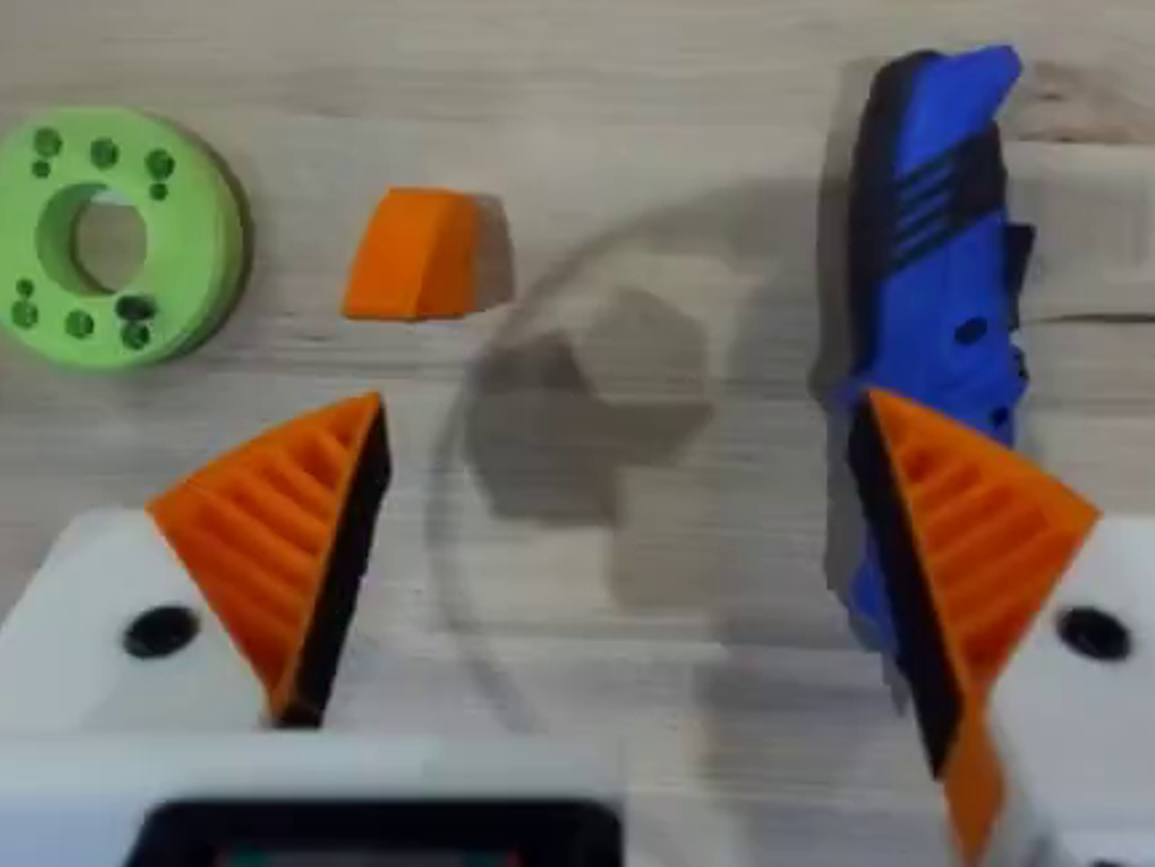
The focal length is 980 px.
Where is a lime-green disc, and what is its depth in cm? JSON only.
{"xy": [86, 150], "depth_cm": 32.1}
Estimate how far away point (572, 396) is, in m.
0.34
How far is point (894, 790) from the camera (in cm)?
35.0
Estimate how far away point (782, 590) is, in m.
0.35
